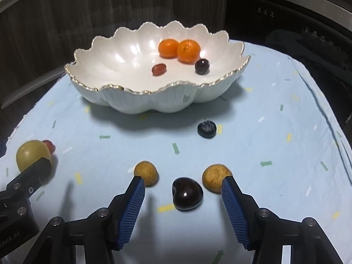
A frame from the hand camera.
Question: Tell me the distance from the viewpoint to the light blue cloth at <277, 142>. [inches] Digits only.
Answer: 7.5

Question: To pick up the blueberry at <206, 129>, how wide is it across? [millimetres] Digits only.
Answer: 23

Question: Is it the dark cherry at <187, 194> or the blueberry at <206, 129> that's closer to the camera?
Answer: dark cherry

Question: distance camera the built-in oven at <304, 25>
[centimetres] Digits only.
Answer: 31.8

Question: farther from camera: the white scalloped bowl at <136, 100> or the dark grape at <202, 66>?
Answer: dark grape

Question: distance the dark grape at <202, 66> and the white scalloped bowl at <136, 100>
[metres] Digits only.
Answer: 0.158

